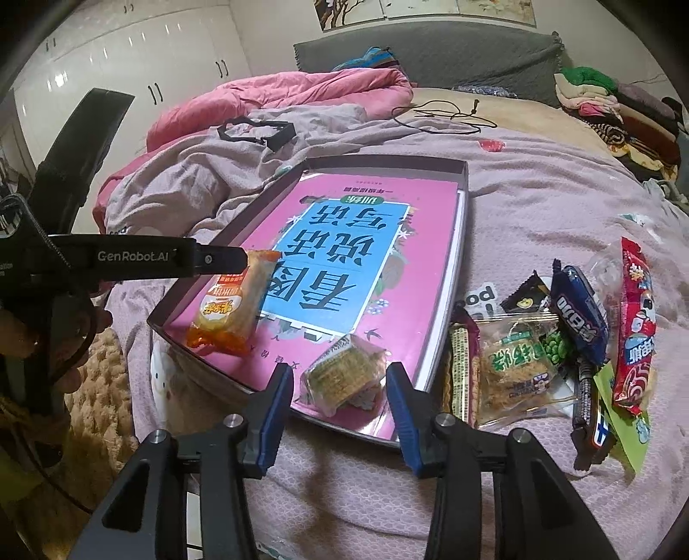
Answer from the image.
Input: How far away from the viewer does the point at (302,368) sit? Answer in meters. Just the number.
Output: 0.165
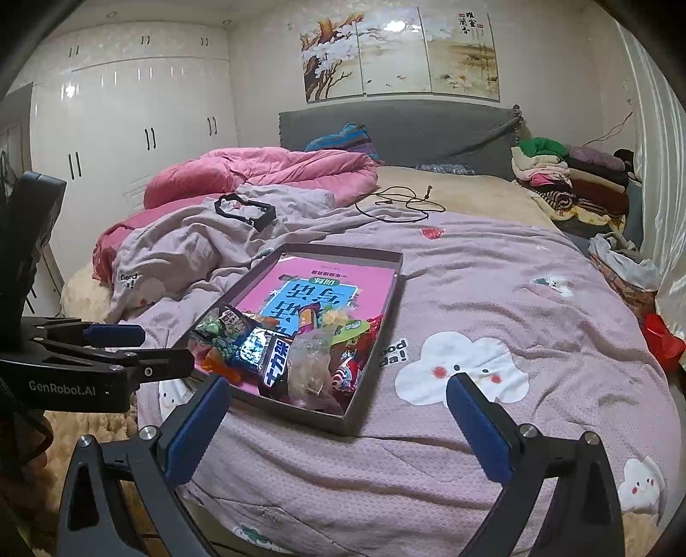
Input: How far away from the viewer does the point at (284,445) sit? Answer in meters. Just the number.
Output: 0.206
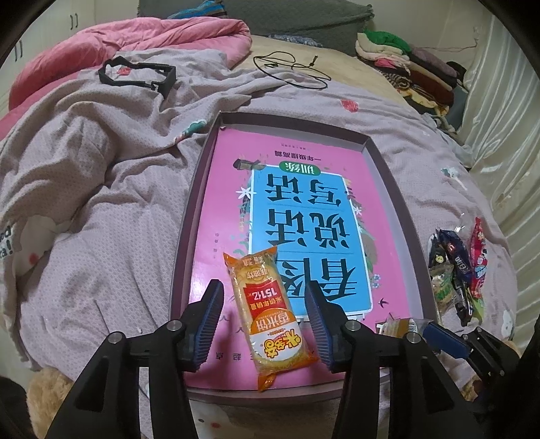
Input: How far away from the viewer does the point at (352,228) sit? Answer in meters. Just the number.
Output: 0.210
